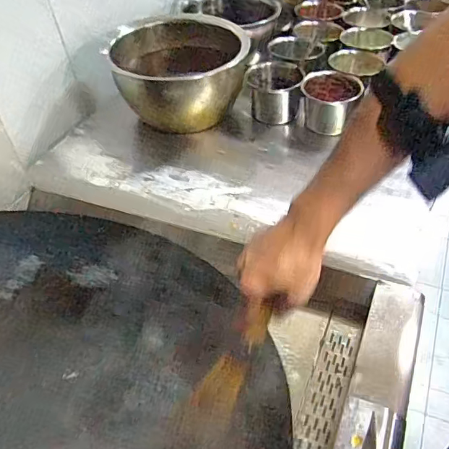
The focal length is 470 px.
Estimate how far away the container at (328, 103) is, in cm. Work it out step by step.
Edges: (332, 70), (332, 136)
Real size ≈ 15.1 cm
Apparent size = 136 − 70 = 66 px
Depth = focal length × real size ÷ apparent size = 470 × 15.1 ÷ 66 = 107.5 cm
